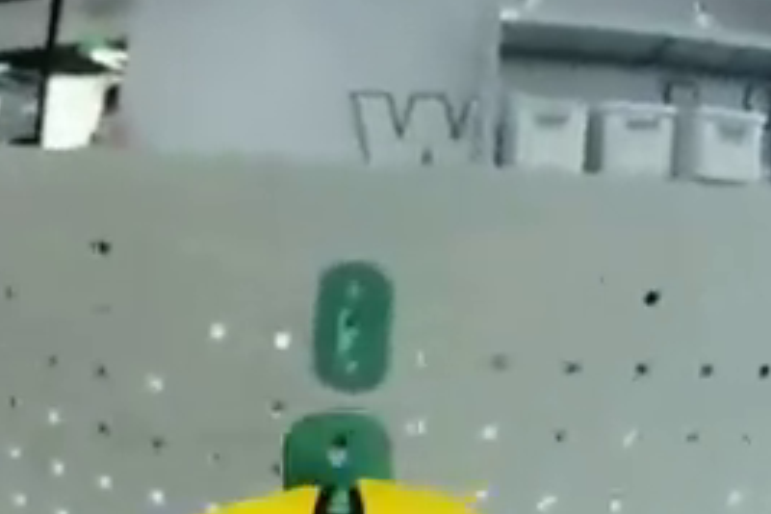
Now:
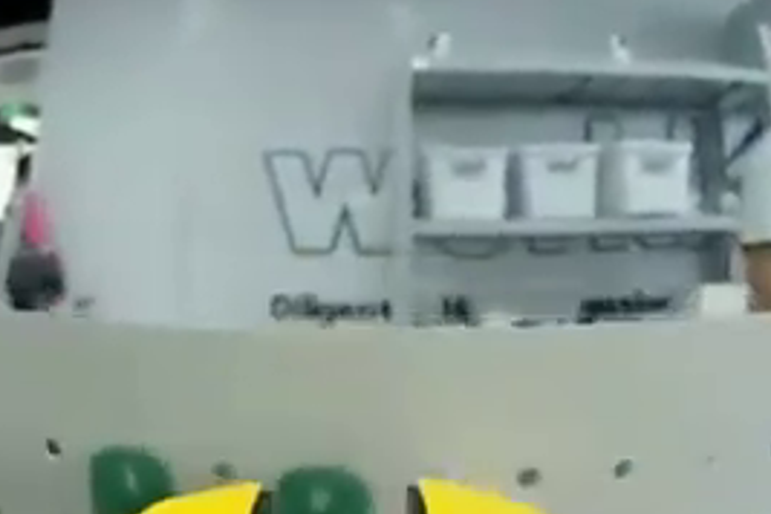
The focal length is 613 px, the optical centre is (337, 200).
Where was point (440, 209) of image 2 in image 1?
[521, 157]
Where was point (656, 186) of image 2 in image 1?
[730, 153]
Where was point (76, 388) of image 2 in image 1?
[316, 214]
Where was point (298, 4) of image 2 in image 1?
out of view
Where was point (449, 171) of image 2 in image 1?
[531, 121]
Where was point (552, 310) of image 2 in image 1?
hidden
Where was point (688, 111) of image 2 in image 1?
[765, 83]
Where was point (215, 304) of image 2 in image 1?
hidden
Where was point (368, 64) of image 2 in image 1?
[456, 13]
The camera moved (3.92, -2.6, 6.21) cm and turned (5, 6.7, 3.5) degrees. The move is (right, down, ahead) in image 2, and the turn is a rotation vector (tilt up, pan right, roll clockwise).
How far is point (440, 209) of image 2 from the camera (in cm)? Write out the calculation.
Same point in image 1: (521, 157)
Lens distortion: small
With the camera's turn undone = (521, 157) rotated by (-5, -6.7, -3.5) degrees = (444, 202)
Shift in y = 202 − 209 = -7 px, too small to triangulate
Estimated depth ≈ 204.9 cm
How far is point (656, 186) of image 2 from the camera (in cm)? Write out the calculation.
Same point in image 1: (730, 153)
Lens distortion: too large to triangulate
Estimated depth ≈ 191.6 cm
